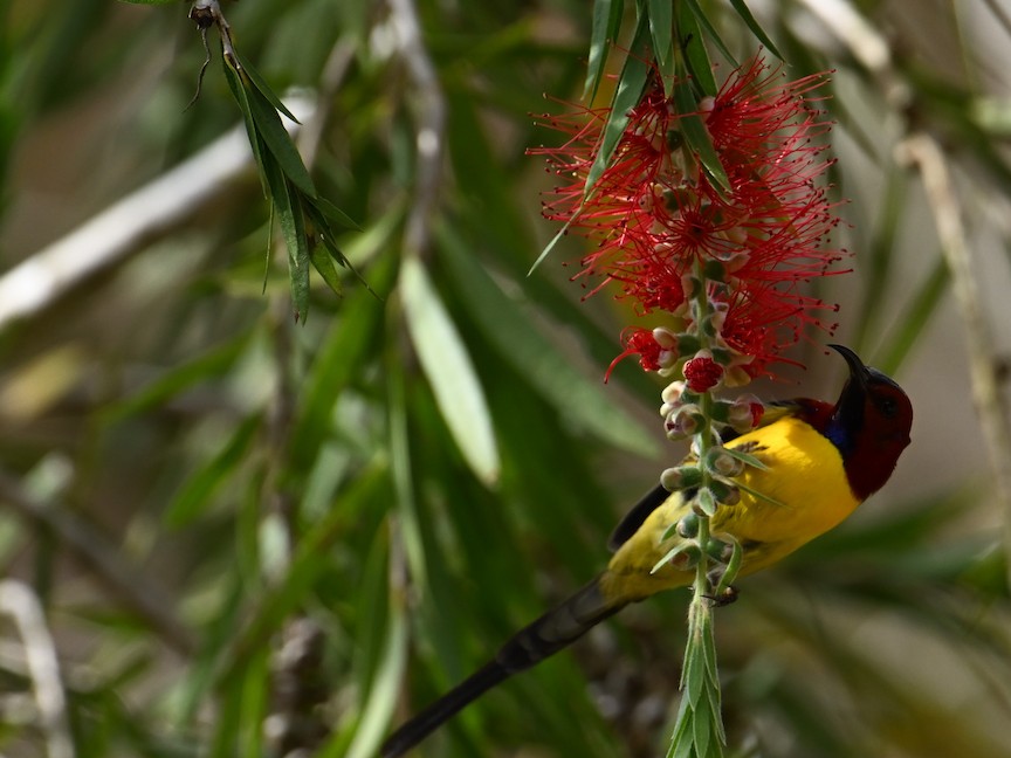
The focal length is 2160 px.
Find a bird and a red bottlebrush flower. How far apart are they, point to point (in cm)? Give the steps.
Bird: pixel (756, 521), depth ≈ 47.3 cm
Red bottlebrush flower: pixel (705, 215), depth ≈ 41.3 cm
Offset across the image ≈ 6.1 cm
Depth offset = 47.3 − 41.3 = 6.0 cm
Total distance = √(offset across the image² + depth offset²) = √(6.1² + 6.0²) = 8.6 cm
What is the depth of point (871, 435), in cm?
47.1
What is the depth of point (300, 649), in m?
0.698
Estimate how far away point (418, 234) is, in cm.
60.6
